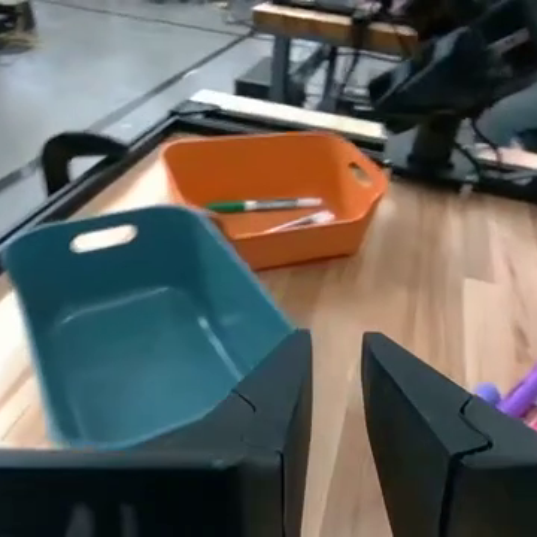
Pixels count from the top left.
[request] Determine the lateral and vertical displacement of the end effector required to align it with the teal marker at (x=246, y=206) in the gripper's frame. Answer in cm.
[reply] Left by 7.3 cm and down by 5.9 cm.
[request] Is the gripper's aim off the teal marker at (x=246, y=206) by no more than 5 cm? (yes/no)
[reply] No.
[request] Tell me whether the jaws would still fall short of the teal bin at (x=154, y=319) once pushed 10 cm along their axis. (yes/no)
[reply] Yes.
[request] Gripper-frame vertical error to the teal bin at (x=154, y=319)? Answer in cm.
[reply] Down by 11.6 cm.
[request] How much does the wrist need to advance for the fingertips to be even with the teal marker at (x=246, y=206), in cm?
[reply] About 43.5 cm.
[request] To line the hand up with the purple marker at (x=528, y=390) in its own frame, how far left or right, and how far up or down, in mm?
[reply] Right by 162 mm and down by 153 mm.
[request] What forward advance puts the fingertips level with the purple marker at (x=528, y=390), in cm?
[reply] About 21.7 cm.
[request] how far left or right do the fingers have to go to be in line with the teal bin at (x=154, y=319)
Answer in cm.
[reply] Left by 13.2 cm.
